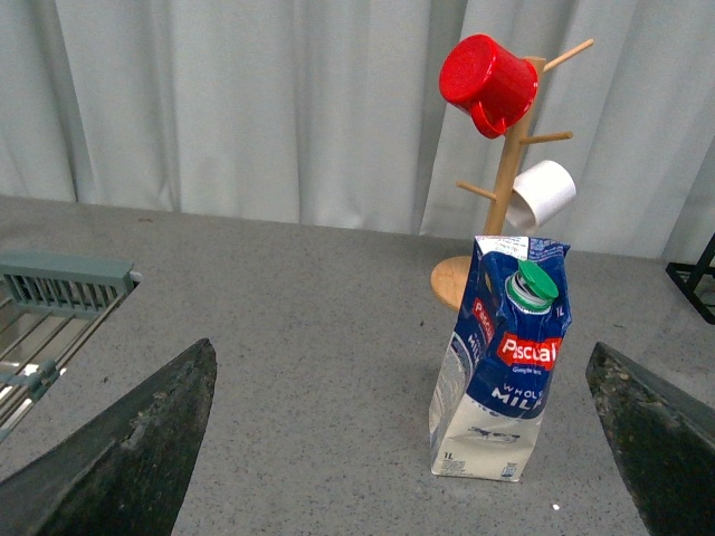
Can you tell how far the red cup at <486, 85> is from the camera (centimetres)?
approximately 39.7 centimetres
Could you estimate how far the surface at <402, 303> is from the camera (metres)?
approximately 0.573 metres
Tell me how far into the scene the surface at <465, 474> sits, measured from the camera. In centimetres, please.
approximately 37.1 centimetres
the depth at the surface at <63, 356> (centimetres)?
approximately 49.1 centimetres
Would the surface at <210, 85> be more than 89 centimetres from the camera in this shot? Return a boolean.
false
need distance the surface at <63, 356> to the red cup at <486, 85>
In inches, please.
approximately 20.5 inches
